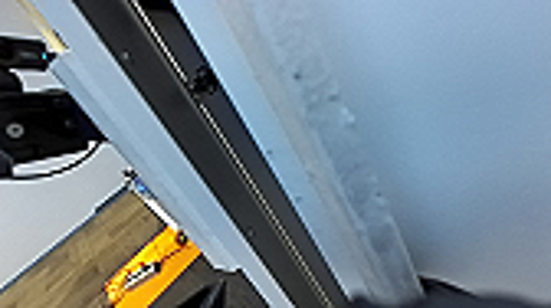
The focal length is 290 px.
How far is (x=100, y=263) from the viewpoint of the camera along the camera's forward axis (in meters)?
2.201

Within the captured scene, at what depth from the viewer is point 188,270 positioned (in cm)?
167.6

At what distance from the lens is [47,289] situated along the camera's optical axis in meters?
2.238

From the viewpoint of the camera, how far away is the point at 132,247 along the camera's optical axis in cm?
217.8

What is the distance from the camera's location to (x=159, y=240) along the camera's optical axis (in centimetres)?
199.9

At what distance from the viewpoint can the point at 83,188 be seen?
1.881 meters

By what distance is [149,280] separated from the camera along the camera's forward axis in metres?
1.767

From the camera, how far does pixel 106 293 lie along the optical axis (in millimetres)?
1859

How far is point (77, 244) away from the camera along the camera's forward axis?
2.708 metres

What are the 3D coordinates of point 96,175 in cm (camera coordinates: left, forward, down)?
(114.5, 191.9, 12.7)

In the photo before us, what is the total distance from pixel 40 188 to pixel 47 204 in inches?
4.53

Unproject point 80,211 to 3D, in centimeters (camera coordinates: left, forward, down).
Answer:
(122.5, 186.9, 36.1)

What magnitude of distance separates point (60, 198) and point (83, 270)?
2.554 feet

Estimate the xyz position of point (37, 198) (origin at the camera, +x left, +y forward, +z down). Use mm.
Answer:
(1438, 1784, 263)
